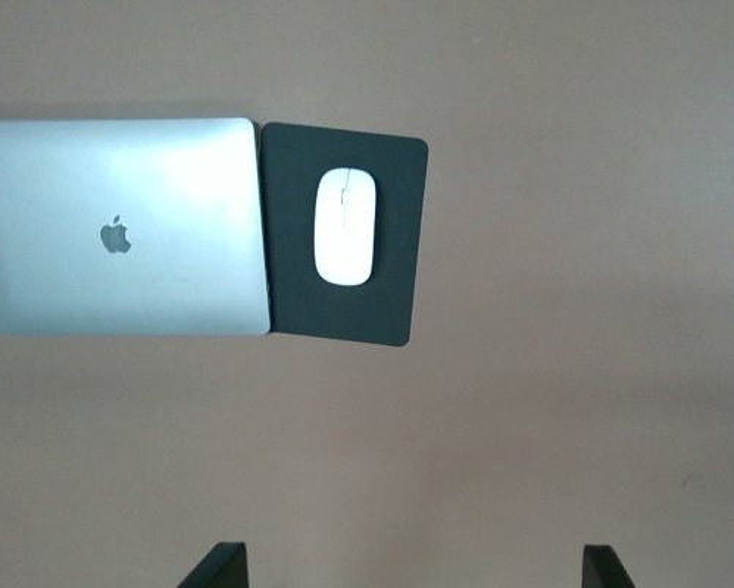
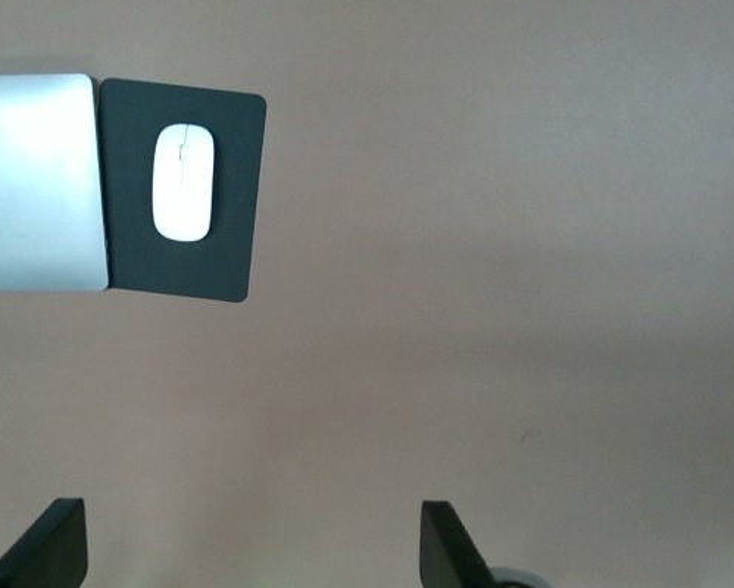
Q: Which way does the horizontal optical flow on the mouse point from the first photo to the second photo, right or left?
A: left
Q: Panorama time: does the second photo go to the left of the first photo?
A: no
